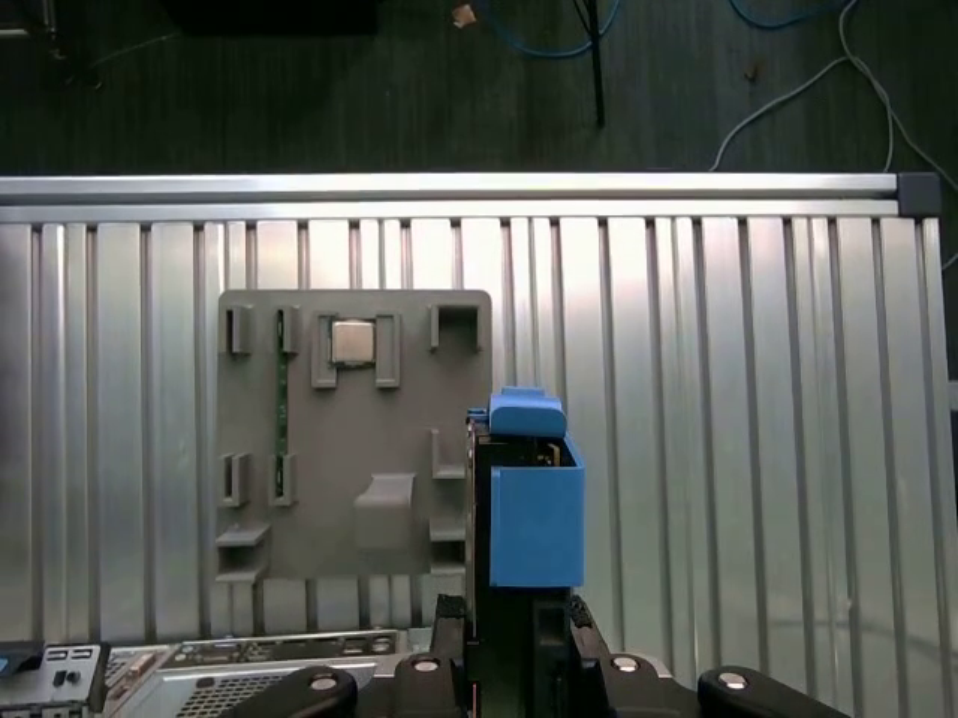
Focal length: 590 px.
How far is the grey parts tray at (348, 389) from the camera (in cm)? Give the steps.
Real size ~ 21.3 cm
Opposite edges: (352, 290), (352, 573)
Apparent size = 573 - 290 = 283 px
Distance = focal length * real size / apparent size = 590 * 21.3 / 283 = 44.4 cm
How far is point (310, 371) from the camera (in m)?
0.442
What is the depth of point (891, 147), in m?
1.370
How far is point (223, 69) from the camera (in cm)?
123.6
